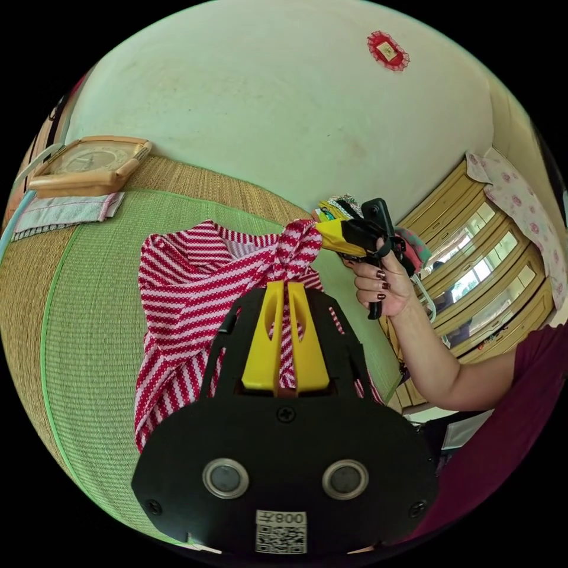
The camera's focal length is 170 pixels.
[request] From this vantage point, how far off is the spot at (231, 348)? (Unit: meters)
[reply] Depth: 0.074 meters.
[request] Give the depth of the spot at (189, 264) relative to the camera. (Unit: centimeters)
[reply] It's roughly 26.9 centimeters from the lens.
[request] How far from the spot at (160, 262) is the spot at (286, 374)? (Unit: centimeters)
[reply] I get 29.1 centimeters.
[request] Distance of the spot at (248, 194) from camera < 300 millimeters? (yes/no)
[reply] no
